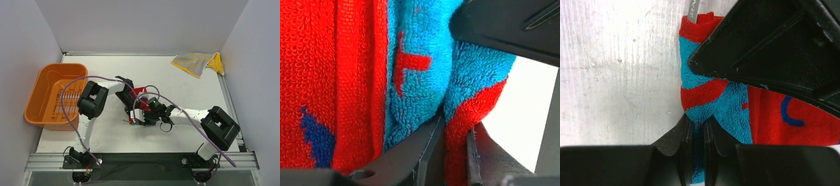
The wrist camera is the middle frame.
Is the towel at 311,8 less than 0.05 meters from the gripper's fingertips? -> No
